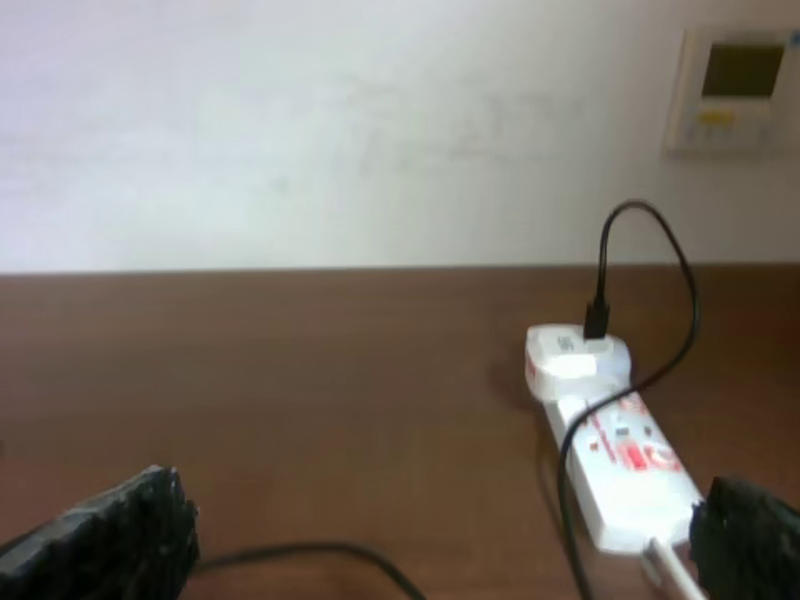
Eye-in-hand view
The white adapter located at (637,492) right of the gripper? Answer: Yes.
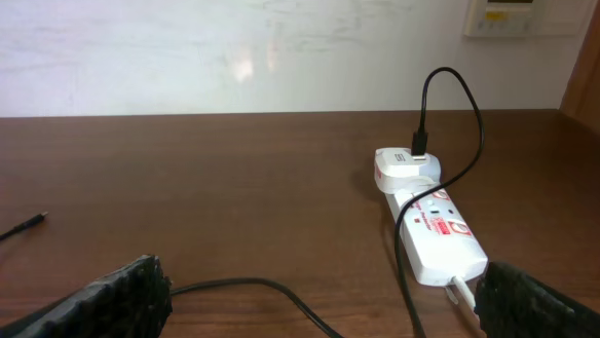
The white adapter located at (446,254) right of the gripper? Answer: Yes.
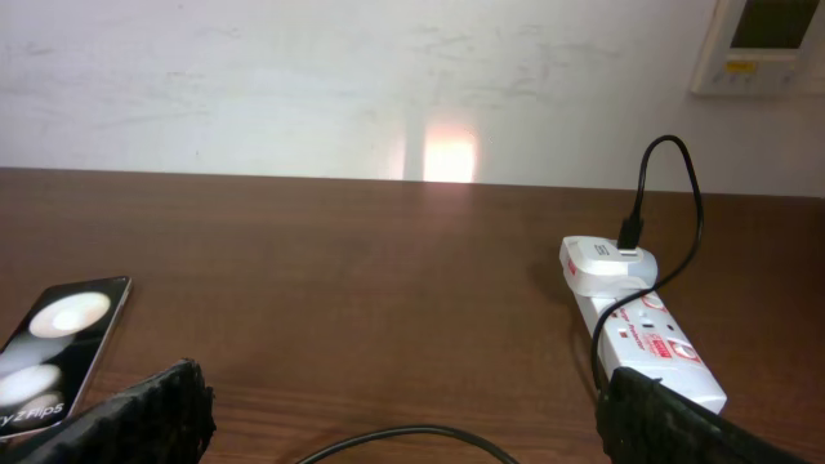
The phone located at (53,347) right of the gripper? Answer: No.
